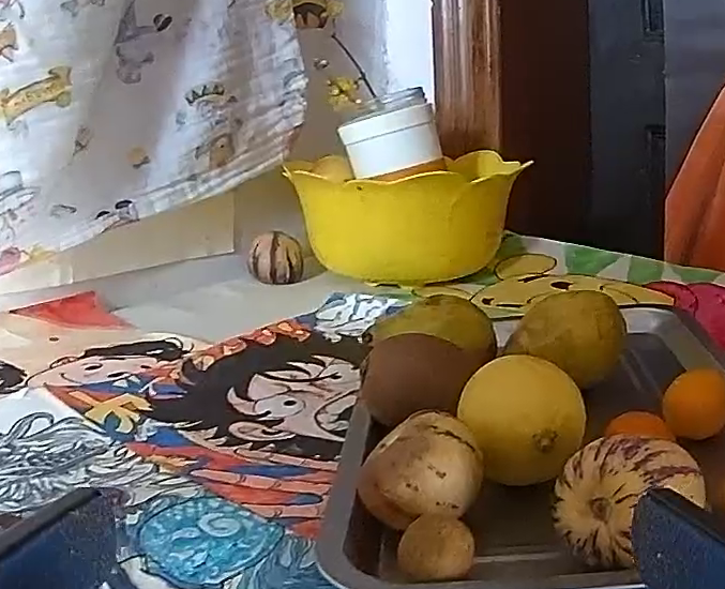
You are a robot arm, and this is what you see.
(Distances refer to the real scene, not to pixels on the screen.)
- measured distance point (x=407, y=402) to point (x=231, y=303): 319 millimetres
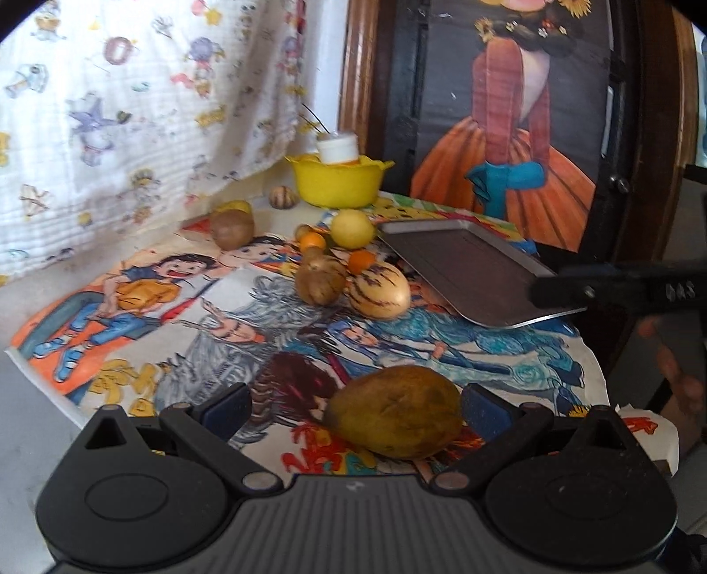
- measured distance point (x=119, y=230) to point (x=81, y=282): 80 millimetres
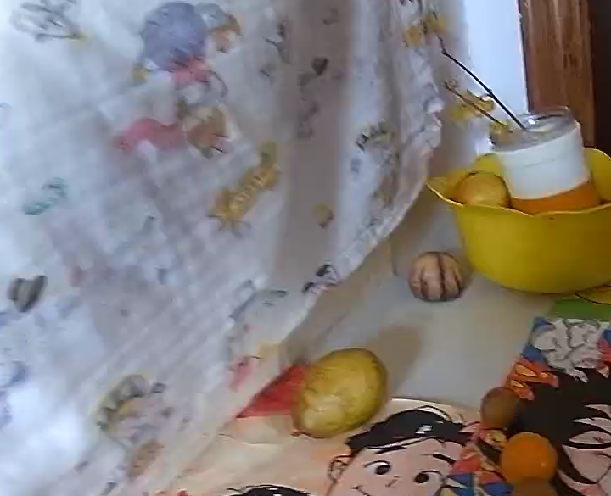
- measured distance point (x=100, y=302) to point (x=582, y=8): 577 millimetres
